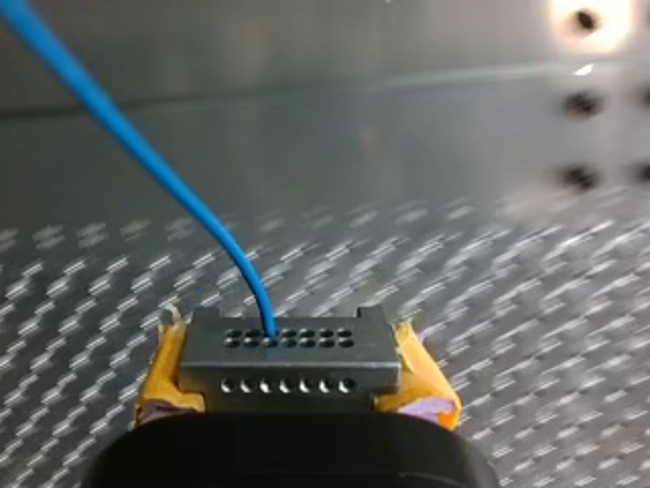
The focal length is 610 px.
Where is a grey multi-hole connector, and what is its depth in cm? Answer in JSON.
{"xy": [315, 369], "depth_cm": 12.1}
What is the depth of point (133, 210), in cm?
26.5
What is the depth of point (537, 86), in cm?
23.3
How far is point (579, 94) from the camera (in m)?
0.23
